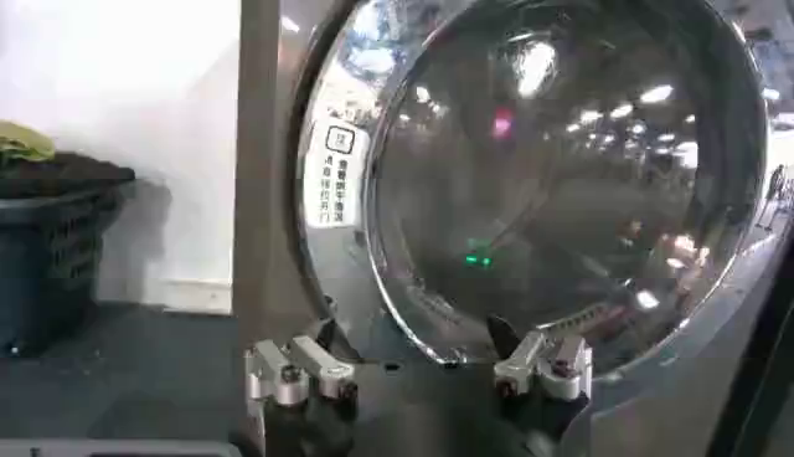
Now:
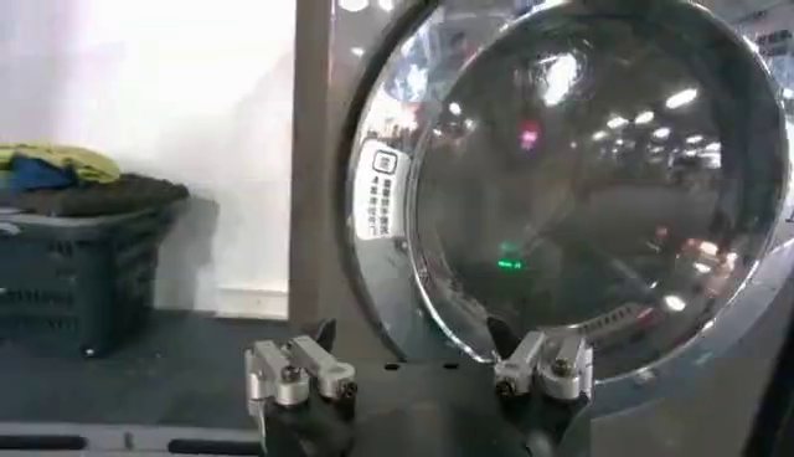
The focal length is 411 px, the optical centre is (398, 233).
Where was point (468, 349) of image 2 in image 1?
[429, 350]
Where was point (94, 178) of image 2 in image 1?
[21, 155]
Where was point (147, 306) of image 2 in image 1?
[87, 299]
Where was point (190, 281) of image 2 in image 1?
[138, 273]
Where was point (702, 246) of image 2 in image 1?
[677, 241]
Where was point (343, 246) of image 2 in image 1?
[293, 235]
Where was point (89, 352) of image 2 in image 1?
[15, 350]
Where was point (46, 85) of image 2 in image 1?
out of view
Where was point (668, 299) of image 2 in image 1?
[640, 298]
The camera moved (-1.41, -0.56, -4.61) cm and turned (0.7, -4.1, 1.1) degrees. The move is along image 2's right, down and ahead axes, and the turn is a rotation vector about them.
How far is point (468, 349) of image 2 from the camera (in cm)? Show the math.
Same point in image 1: (429, 350)
Lens distortion: small
Without the rotation = (429, 350) rotated by (-0.7, 4.1, -1.1) degrees = (461, 356)
Parallax in x = 461 − 468 = -7 px, too small to triangulate
Depth by eye ≈ 48.3 cm
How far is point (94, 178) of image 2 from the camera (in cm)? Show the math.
Same point in image 1: (21, 155)
Lens distortion: small
Without the rotation = (21, 155) rotated by (-0.7, 4.1, -1.1) degrees = (71, 171)
Parallax in x = 71 − 94 = -23 px
Pixels from centre = 71 − 398 = -327 px
Depth = (focal length × move right − pixels from centre × move ahead) / parallax = (411 × (-1.41) − (-327) × (-4.61)) / (-23) = (-579.51 − 1507.47) / (-23) = -2086.98 / (-23) = 90.7 cm
